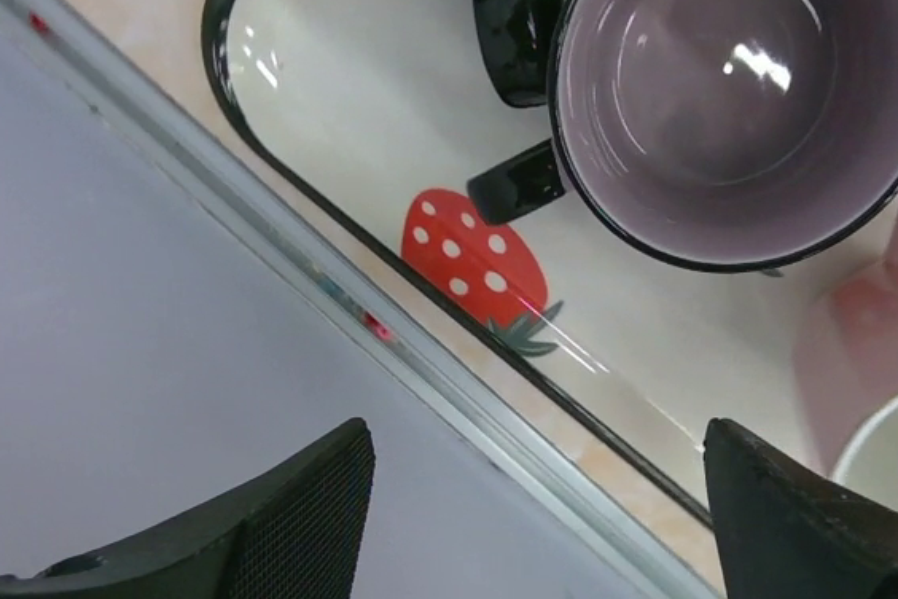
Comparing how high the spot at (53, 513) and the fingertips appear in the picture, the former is lower.
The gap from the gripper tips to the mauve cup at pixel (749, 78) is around 6.1 in.
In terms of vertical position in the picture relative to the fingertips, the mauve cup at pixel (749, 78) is further up.
